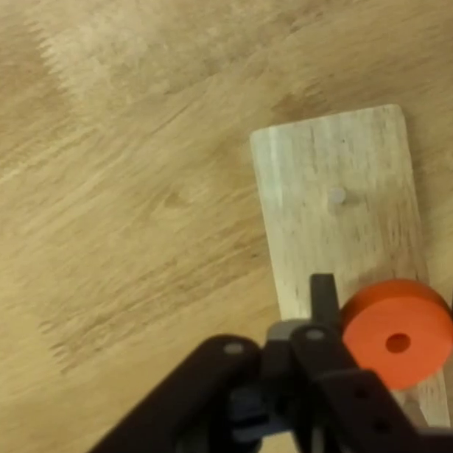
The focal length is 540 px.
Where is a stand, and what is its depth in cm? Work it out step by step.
Pixel: (338, 251)
Opposite edges: (264, 225), (417, 198)
Size in pixels = √((417 − 264)² + (225 − 198)²) = 155 px
Actual size ≈ 5.3 cm
Distance from the camera = focal length × actual size ÷ size in pixels = 540 × 5.3 ÷ 155 = 18.5 cm
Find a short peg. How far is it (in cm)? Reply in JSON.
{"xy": [336, 197], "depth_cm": 18.2}
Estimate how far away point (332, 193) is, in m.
0.182
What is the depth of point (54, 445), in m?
0.214
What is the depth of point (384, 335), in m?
0.154
